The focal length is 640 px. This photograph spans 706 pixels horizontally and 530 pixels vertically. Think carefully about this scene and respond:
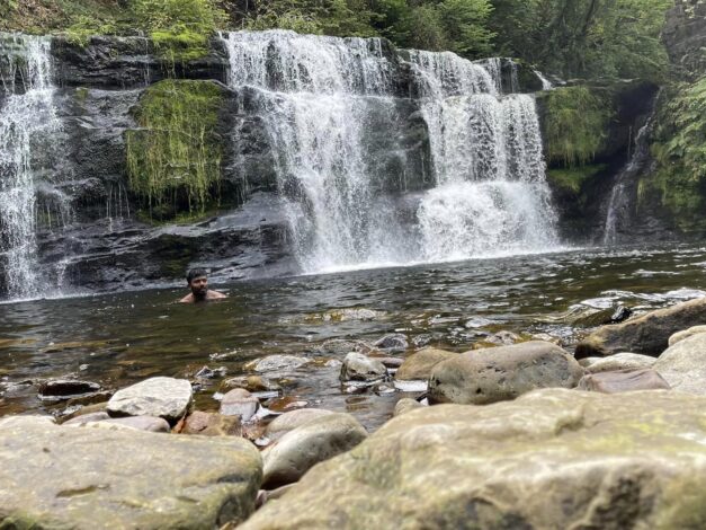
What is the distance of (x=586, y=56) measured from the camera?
84.8 ft

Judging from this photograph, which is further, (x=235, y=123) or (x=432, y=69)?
(x=432, y=69)

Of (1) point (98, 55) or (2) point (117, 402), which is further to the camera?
(1) point (98, 55)

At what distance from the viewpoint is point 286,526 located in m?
1.86

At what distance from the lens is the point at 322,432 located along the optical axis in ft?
11.1

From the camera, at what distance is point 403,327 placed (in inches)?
319

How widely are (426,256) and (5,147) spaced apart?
39.3 feet

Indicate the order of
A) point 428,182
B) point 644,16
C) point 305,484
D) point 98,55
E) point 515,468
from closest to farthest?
point 515,468, point 305,484, point 98,55, point 428,182, point 644,16

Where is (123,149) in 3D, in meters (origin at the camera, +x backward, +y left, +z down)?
(-17.07, 6.27, -3.15)

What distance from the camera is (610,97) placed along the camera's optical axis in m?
23.5

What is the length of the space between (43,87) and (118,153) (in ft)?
9.15

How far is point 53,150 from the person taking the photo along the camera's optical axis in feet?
54.4

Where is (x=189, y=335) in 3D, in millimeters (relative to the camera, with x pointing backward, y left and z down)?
(-8519, 2213, 954)

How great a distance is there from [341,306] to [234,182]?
29.5 feet

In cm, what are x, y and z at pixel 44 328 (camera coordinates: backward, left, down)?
(-1019, 506, 104)

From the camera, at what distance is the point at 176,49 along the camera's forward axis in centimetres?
1836

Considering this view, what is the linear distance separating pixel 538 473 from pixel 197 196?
1691cm

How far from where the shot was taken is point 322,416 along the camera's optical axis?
3730mm

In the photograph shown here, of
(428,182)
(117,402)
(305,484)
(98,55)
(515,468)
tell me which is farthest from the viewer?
(428,182)

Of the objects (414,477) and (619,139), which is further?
(619,139)

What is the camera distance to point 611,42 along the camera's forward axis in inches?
1004

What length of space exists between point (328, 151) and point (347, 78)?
2859 millimetres

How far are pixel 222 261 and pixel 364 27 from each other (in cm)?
1228
